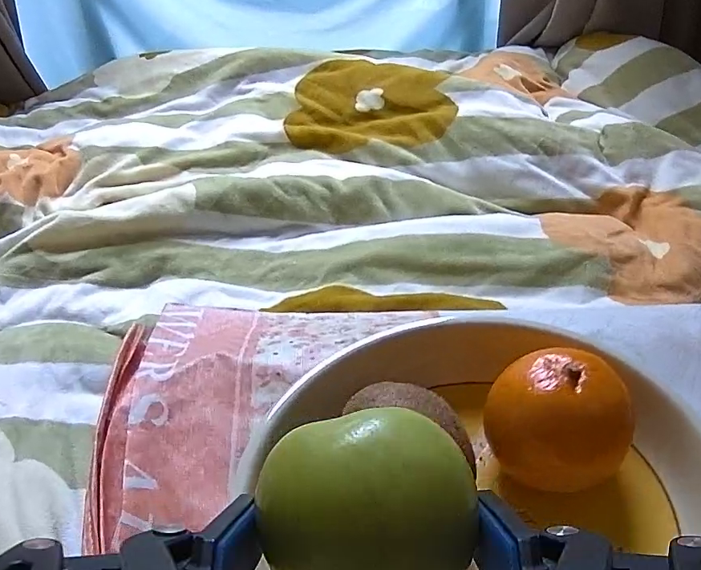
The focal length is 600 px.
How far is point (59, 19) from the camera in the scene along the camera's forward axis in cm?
128.8

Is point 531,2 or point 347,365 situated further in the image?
point 531,2

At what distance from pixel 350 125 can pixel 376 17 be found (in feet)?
2.084

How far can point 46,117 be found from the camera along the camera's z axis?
107.0cm

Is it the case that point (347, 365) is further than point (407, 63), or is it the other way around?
point (407, 63)

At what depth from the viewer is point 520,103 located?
853 mm

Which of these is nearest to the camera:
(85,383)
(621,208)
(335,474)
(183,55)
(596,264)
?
(335,474)

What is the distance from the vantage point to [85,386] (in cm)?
56.5

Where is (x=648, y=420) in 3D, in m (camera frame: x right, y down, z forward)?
(0.133, 0.057, 0.238)

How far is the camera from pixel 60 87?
120.2cm

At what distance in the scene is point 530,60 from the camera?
44.97 inches

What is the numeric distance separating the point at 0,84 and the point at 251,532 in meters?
1.475

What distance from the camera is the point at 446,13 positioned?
1380mm

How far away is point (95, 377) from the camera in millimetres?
574

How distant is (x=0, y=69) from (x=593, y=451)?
1479 mm

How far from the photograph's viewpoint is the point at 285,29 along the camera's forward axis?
1369 mm

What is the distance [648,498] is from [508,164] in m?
0.614

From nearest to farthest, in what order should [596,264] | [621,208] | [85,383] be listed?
1. [85,383]
2. [596,264]
3. [621,208]

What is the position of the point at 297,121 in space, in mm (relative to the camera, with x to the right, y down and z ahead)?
(-81, -255, 906)

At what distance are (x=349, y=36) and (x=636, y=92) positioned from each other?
27.83 inches

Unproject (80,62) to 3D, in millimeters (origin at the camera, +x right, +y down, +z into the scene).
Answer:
(-690, -595, 1362)

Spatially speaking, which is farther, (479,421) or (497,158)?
(497,158)

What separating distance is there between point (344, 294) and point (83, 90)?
878 millimetres
